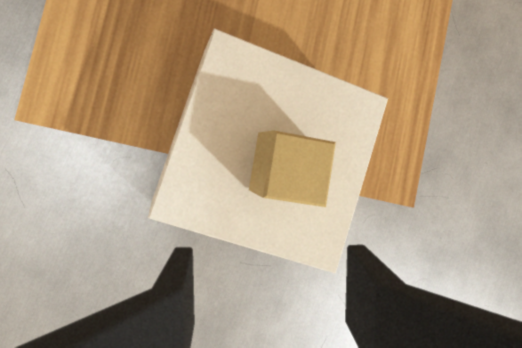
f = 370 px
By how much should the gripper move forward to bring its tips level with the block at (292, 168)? Looks like 72 millimeters.
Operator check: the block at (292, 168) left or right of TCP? The block at (292, 168)? right.
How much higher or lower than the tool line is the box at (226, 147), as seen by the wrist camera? 24 millimeters up in the tool frame.
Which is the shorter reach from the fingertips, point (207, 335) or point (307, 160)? Closer one's point (307, 160).
